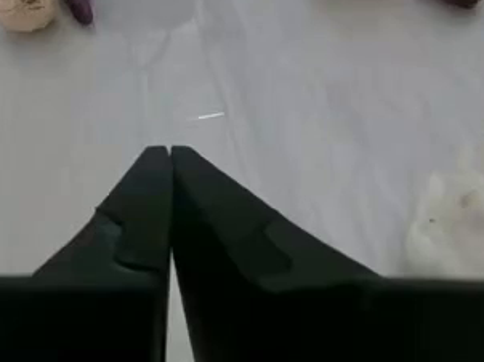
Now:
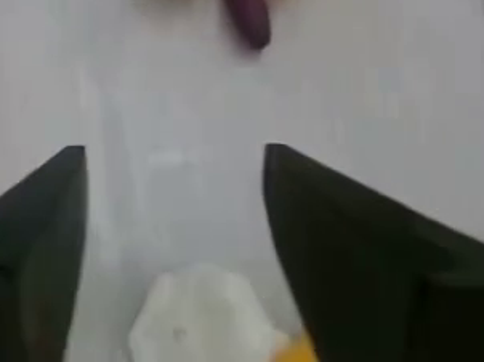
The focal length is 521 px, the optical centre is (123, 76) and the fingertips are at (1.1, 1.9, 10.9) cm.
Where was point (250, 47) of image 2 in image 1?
[461, 7]
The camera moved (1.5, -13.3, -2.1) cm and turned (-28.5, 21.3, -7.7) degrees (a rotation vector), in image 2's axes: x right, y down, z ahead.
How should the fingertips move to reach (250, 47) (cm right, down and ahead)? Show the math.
In image 1: (461, 7)
Lens distortion: small
Without the rotation = (461, 7) rotated by (28.5, -21.3, 7.7) degrees = (286, -226)
Shift in y = -226 - 47 = -273 px
Pixels from centre = -226 - 76 = -302 px
Depth = (focal length * move down - pixels from centre * move ahead) / shift = (521 * (-13.3) - (-302) * (-2.1)) / (-273) = (-6929.3 - 634.2) / (-273) = -7563.5 / (-273) = 27.7 cm
Right of the camera = (x - centre x) * depth / focal length = (250 - 123) * 27.7 / 521 = 6.8 cm
Down from the camera = (y - centre y) * depth / focal length = (47 - 76) * 27.7 / 521 = -1.5 cm
From the fingertips = (right, down, depth) - fingertips = (6.8, -1.5, 27.7) - (1.1, 1.9, 10.9) = (5.7, -3.4, 16.8) cm
If I closed now, would that point be between the fingertips? no
